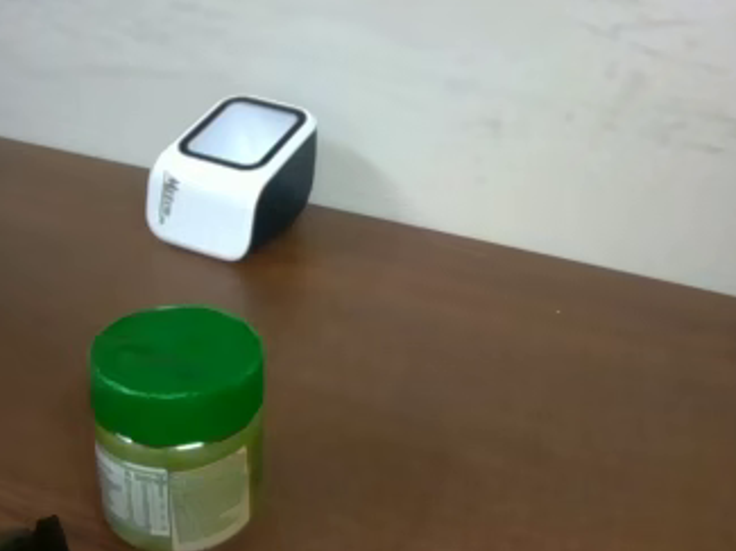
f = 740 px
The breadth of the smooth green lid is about 61 mm.
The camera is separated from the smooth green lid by 280 mm.
